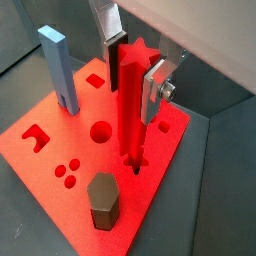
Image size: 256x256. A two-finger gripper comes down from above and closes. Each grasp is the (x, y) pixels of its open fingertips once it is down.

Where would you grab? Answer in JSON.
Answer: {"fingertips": [[80, 212], [128, 199]]}

